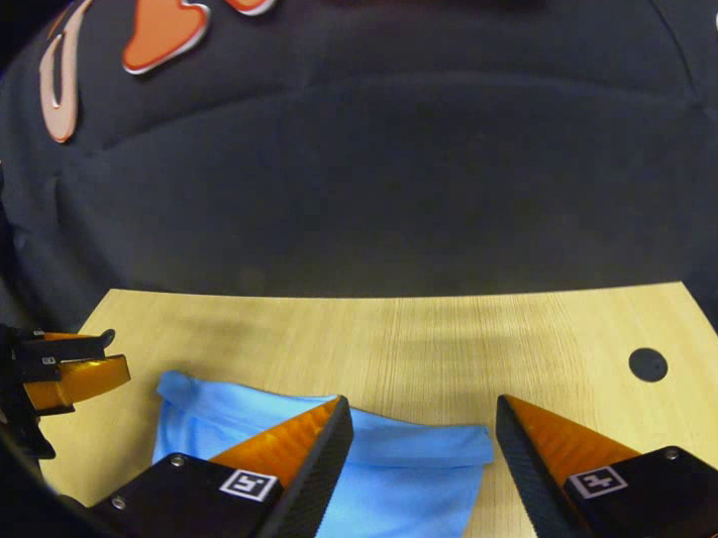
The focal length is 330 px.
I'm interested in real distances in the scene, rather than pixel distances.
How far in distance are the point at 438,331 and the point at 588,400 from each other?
7.13 inches

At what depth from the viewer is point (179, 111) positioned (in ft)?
0.751

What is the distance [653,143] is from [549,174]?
3.97 inches

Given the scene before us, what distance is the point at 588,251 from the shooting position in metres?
0.273

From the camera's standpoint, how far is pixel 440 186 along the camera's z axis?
0.252 meters

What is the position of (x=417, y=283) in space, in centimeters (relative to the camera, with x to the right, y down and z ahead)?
(6.6, 1.8, 36.3)

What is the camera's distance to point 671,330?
24.0 cm

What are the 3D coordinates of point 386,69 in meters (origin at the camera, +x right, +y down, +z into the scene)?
(0.011, -0.152, 0.179)

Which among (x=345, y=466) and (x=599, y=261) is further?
(x=599, y=261)

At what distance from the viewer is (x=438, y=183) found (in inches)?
9.81

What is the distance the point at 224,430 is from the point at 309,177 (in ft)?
0.964

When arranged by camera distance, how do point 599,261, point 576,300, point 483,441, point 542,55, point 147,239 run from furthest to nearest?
point 147,239, point 576,300, point 599,261, point 483,441, point 542,55

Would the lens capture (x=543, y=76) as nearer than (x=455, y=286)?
Yes

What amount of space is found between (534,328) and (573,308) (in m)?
0.062

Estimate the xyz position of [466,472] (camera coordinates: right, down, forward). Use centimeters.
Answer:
(7.7, 19.0, 20.5)

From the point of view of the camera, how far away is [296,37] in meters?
0.168

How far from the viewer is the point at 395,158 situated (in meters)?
0.239

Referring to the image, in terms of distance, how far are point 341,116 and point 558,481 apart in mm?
263

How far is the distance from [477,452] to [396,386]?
10.8 cm

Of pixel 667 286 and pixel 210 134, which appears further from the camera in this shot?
pixel 667 286

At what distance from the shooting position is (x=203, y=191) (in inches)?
11.95

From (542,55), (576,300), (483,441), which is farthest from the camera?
(576,300)

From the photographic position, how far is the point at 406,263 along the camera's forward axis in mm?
339
